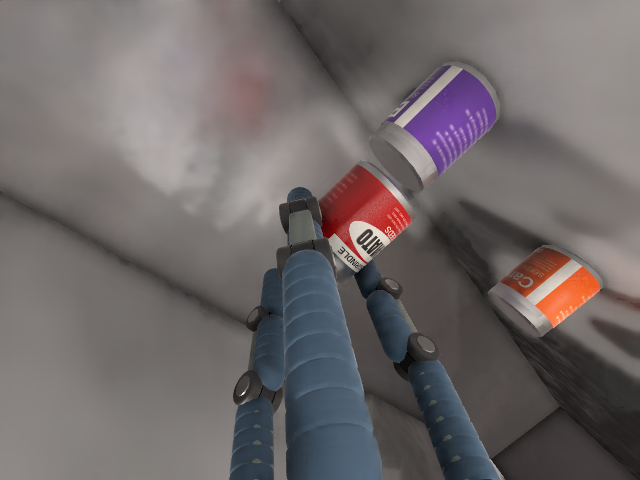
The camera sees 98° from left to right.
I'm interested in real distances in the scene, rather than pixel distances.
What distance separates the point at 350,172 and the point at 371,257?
0.164 ft

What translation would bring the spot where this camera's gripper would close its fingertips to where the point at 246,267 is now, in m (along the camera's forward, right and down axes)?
(0.239, -0.106, 0.030)

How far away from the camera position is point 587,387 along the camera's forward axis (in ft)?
1.603

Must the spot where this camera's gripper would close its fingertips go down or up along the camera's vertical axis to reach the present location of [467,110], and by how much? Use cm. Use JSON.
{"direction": "up", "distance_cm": 8.0}

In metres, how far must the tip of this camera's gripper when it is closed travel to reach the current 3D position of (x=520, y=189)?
0.157

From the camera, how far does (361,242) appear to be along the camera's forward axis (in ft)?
0.489

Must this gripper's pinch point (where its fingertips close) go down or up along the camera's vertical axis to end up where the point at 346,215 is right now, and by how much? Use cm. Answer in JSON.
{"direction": "up", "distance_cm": 2.4}

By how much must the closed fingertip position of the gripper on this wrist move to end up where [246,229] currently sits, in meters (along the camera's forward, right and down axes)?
(0.213, -0.099, -0.025)

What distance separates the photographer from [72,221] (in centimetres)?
32.2

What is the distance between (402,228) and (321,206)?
1.87 inches

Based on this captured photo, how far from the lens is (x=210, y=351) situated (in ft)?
1.157

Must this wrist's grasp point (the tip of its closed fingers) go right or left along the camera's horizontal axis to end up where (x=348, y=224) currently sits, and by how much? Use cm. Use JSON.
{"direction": "right", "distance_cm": 1.9}

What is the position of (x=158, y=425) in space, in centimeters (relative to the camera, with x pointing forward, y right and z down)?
(23.9, -13.9, 16.0)

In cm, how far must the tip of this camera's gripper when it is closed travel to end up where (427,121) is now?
10.0

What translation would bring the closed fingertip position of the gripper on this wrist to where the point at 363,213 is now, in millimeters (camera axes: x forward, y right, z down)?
(-30, 27, -25)

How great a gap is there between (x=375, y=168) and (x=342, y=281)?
6.6cm

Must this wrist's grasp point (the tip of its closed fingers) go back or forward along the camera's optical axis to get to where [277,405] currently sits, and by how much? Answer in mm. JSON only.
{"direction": "back", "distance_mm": 51}

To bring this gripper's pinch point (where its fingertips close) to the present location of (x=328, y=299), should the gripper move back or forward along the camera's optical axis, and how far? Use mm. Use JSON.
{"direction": "back", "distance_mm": 107}

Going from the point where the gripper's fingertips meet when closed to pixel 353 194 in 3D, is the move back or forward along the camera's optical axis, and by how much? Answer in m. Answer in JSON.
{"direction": "back", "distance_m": 0.028}

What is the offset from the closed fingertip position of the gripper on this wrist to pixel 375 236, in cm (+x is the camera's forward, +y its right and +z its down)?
(-2.6, 3.4, -1.3)
